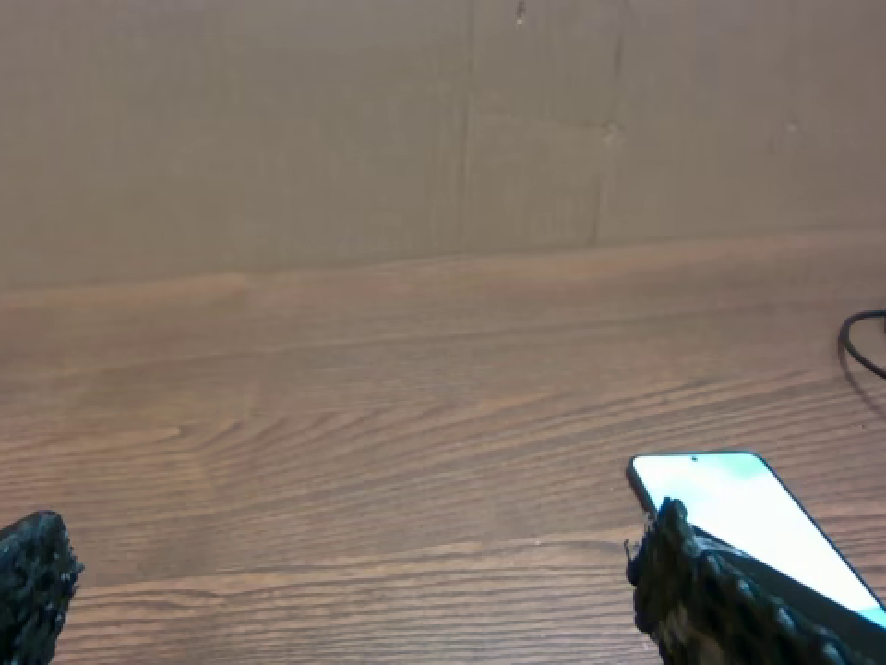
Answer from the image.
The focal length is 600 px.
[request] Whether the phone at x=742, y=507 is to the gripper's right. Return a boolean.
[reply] True
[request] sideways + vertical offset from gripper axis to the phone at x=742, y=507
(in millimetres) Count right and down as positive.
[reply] 195, 143
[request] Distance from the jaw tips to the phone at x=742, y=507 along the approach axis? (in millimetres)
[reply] 166
